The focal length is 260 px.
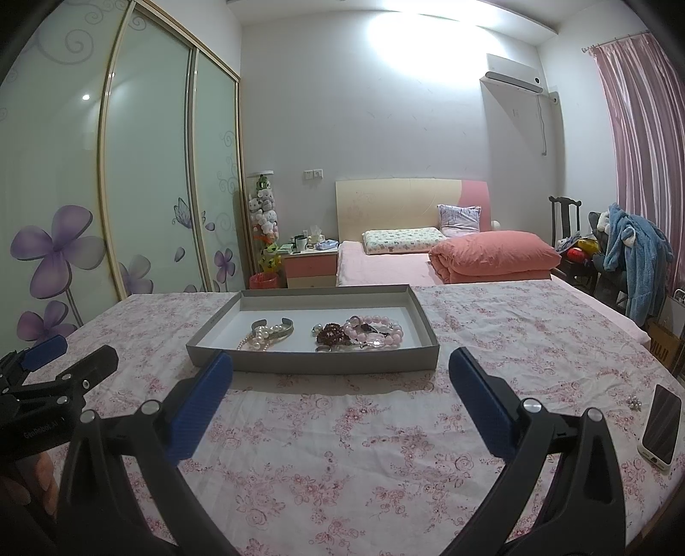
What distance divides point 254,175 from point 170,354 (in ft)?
7.138

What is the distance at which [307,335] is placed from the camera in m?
0.387

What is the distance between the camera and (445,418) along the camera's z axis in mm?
216

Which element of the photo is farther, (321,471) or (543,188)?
(543,188)

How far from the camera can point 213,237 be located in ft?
5.797

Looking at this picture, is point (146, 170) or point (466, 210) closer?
point (146, 170)

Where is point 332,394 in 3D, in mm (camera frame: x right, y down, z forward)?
(-9, 126, 266)

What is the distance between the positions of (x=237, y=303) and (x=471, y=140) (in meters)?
2.597

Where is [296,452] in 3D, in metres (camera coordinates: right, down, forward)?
(-0.040, 0.153, 0.193)

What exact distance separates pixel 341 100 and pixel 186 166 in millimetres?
1513

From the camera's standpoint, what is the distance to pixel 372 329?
1.260 ft

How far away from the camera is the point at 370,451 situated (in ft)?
0.626

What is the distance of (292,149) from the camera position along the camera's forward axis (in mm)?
2185

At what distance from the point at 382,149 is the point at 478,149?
985 millimetres

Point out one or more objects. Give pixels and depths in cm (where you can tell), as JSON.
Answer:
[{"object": "cuff", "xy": [274, 327], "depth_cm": 37.3}, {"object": "phone", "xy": [662, 424]}, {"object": "grey tray", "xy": [317, 364], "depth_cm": 29.1}]

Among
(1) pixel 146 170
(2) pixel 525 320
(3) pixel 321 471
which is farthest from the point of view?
(1) pixel 146 170

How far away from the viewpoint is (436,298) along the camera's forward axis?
486 mm

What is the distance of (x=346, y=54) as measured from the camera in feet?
6.102
